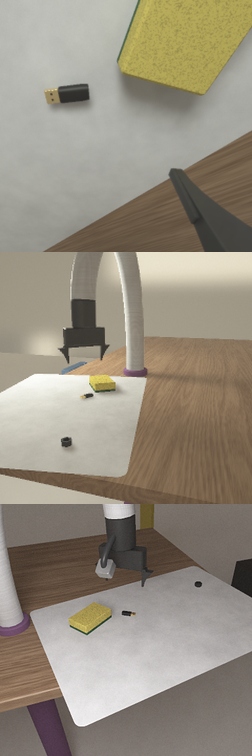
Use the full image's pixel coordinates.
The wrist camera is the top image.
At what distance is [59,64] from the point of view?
0.147 meters

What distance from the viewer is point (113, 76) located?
0.531 ft

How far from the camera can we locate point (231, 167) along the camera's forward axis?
0.246m

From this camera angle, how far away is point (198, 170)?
0.792 ft

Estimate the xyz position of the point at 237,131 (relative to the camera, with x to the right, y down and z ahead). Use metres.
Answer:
(0.099, 0.006, 0.217)

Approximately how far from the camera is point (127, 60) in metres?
0.130

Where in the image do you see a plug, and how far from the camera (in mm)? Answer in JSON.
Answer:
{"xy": [67, 93], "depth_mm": 151}

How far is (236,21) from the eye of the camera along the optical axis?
131 millimetres

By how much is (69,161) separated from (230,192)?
0.671 ft

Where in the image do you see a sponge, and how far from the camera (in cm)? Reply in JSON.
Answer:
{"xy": [199, 11], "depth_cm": 12.4}

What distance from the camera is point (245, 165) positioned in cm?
24.7

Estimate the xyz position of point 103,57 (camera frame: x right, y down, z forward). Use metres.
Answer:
(-0.021, -0.053, 0.152)

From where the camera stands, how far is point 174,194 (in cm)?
26.1
